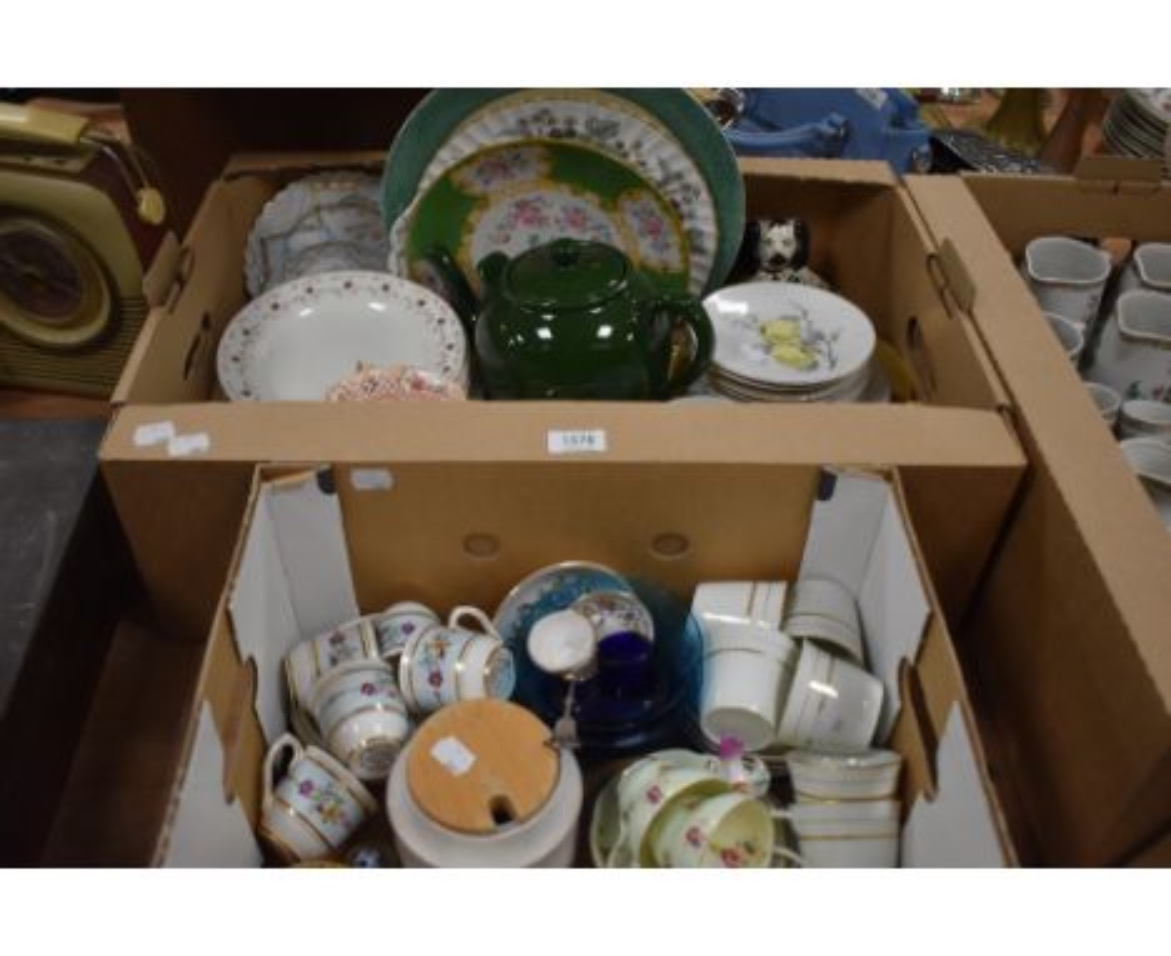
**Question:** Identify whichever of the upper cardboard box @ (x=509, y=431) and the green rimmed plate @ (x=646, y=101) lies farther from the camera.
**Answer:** the green rimmed plate

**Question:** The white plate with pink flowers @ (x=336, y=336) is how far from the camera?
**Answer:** 120.5 cm

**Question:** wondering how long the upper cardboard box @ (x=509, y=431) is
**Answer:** 58.4 cm

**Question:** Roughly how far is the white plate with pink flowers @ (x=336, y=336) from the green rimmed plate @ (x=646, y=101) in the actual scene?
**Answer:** 29.7 cm

